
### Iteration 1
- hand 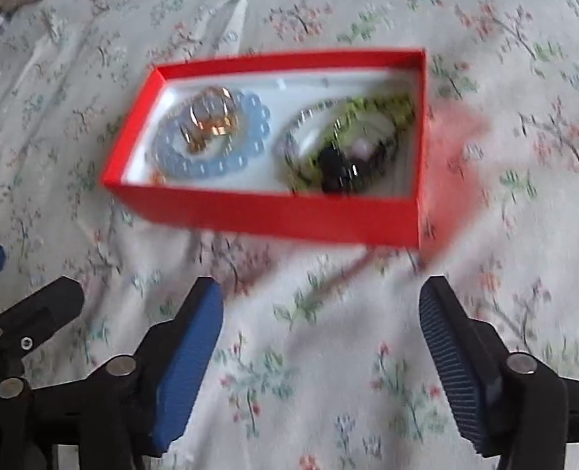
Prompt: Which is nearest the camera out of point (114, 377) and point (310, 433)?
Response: That's point (114, 377).


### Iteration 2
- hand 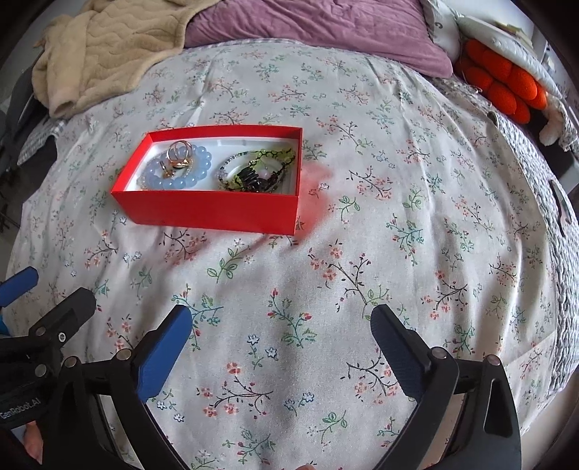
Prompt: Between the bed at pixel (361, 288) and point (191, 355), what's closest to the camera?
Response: The closer one is point (191, 355).

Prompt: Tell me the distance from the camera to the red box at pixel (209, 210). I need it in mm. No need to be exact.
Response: 180 mm.

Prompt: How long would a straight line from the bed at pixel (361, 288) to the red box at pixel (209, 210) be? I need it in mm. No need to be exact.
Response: approx 147 mm

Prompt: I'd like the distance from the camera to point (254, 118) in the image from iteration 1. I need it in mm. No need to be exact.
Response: Estimated at 225 mm.

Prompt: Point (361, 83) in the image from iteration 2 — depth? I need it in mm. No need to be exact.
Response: Roughly 305 mm.

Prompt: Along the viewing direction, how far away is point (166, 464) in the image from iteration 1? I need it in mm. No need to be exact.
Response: Maybe 200 mm.

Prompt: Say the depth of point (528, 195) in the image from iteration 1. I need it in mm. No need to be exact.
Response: Somewhere near 192 mm.

